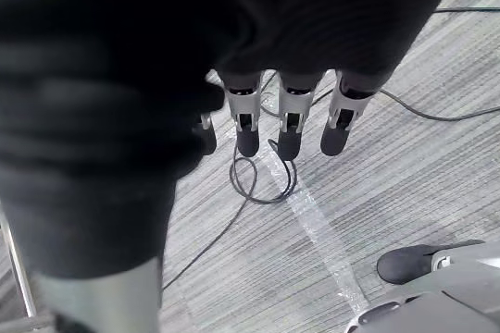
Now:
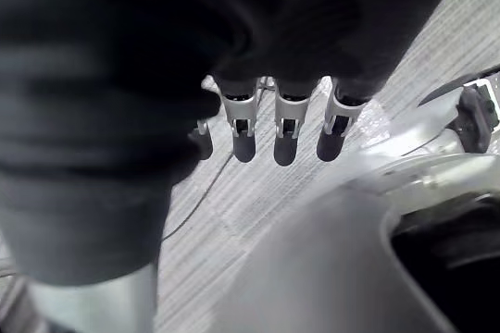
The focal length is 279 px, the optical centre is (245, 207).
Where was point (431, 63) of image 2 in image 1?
[386, 220]
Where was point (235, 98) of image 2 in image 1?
on the gripper
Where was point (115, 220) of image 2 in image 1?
on the gripper
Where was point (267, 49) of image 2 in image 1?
on the gripper
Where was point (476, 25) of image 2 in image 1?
[428, 197]
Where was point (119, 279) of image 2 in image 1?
on the gripper
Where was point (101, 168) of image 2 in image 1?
on the gripper
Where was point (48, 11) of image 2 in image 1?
on the gripper
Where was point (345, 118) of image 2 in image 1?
on the gripper
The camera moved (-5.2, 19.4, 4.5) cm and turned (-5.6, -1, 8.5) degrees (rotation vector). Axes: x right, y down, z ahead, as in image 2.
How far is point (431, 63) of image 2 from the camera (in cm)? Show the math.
Same point in image 1: (386, 220)
Lens distortion: small
Corrected for the turn = (386, 220) rotated by (5.6, 1, -8.5) degrees = (391, 171)
Parallax in y = 171 - 63 = 108 px
Pixels from centre = 171 - 207 = -36 px
Depth = (focal length * move down - pixels from centre * move ahead) / parallax = (279 * 19.4 - (-36) * 4.5) / 108 = (5412.6 - (-162)) / 108 = 5574.6 / 108 = 51.6 cm
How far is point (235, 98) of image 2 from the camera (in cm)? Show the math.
Same point in image 1: it moves with the camera, so can't triangulate
Estimated depth: about 11.6 cm
